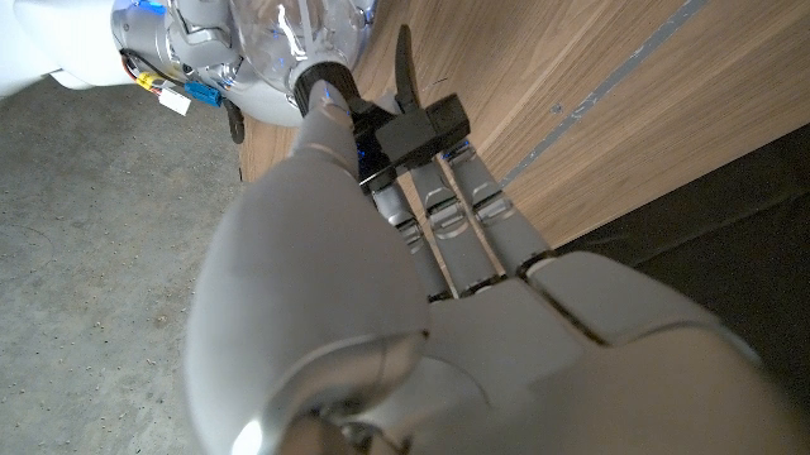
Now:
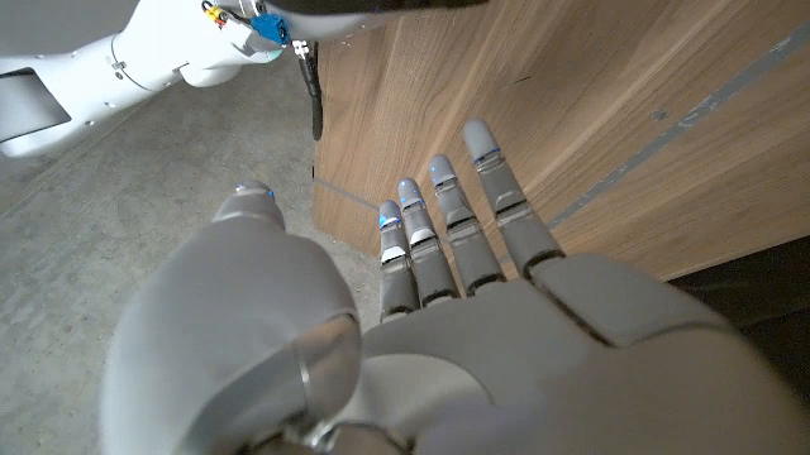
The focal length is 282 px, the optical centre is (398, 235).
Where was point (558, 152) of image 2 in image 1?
[479, 143]
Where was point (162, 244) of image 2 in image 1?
[66, 277]
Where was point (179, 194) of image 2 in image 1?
[75, 215]
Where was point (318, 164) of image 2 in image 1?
[245, 166]
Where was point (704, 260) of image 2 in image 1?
[599, 220]
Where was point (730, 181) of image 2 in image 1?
[612, 158]
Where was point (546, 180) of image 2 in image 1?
hidden
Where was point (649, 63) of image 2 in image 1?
[545, 66]
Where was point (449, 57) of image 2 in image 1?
[369, 60]
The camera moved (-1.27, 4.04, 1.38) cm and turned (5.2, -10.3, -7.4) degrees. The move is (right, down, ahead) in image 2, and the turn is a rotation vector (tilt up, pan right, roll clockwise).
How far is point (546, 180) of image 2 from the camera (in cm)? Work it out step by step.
Same point in image 1: hidden, so can't triangulate
Depth ≈ 46.4 cm
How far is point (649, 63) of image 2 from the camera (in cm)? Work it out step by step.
Same point in image 1: (545, 66)
Lens distortion: small, but non-square pixels can throw off triangulation
Depth ≈ 30.9 cm
